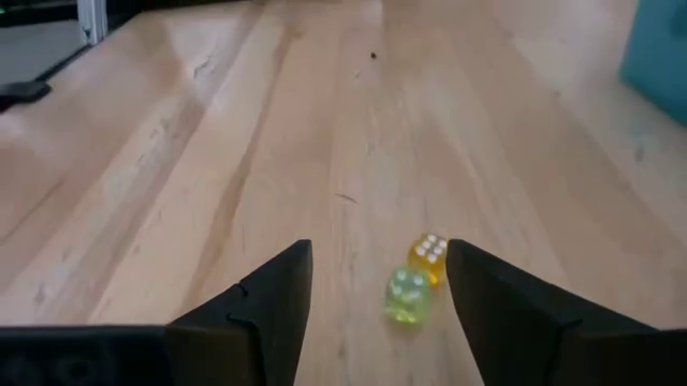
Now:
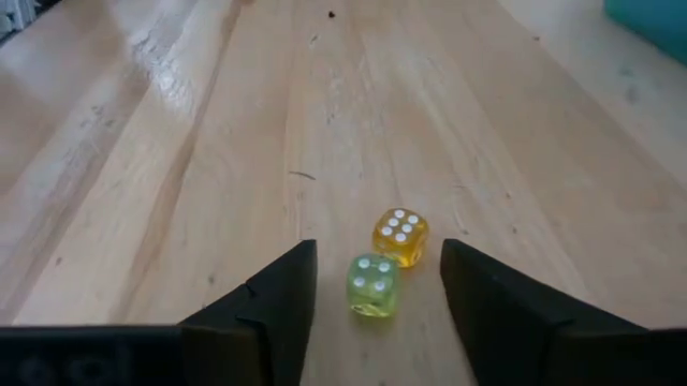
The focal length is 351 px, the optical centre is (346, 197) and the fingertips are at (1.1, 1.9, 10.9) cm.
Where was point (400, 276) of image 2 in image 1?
[429, 290]
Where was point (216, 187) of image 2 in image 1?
[270, 200]
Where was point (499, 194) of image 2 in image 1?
[516, 231]
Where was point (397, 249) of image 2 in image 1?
[429, 267]
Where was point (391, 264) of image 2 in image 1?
[423, 278]
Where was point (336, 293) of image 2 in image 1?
[375, 300]
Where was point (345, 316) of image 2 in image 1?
[380, 321]
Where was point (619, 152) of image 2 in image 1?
[626, 205]
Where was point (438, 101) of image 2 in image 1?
[466, 143]
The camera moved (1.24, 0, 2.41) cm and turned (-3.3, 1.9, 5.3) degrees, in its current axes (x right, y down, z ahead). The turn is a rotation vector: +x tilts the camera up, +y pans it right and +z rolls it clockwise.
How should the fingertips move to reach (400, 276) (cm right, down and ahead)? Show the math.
Same point in image 1: (429, 290)
Lens distortion: small
Without the rotation = (429, 290) rotated by (3.3, -1.9, -5.3) degrees = (423, 261)
Shift in x = 423 - 400 = 23 px
Pixels from centre = 423 - 346 = 77 px
Depth = (focal length * move right - pixels from centre * move ahead) / shift = (351 * 1.24 - 77 * 2.41) / 23 = (435.24 - 185.57) / 23 = 249.67 / 23 = 10.9 cm
Right of the camera = (x - centre x) * depth / focal length = (400 - 346) * 10.9 / 351 = 1.7 cm
Down from the camera = (y - centre y) * depth / focal length = (276 - 197) * 10.9 / 351 = 2.5 cm
From the fingertips = (right, down, depth) - fingertips = (1.7, 2.5, 10.9) - (1.1, 1.9, 10.9) = (0.6, 0.6, 0.0) cm
Is that point where the fingertips would close? yes
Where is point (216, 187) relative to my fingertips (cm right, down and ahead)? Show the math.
Same point in image 1: (270, 200)
Lens distortion: small
Without the rotation = (270, 200) rotated by (3.3, -1.9, -5.3) degrees = (257, 187)
Shift in x = 257 - 216 = 41 px
Pixels from centre = 257 - 346 = -89 px
Depth = (focal length * move right - pixels from centre * move ahead) / shift = (351 * 1.24 - (-89) * 2.41) / 41 = (435.24 - (-214.49)) / 41 = 649.73 / 41 = 15.8 cm
Right of the camera = (x - centre x) * depth / focal length = (216 - 346) * 15.8 / 351 = -5.9 cm
Down from the camera = (y - centre y) * depth / focal length = (187 - 197) * 15.8 / 351 = -0.5 cm
From the fingertips = (right, down, depth) - fingertips = (-5.9, -0.5, 15.8) - (1.1, 1.9, 10.9) = (-7.0, -2.4, 4.9) cm
Is that point where the fingertips would close? no
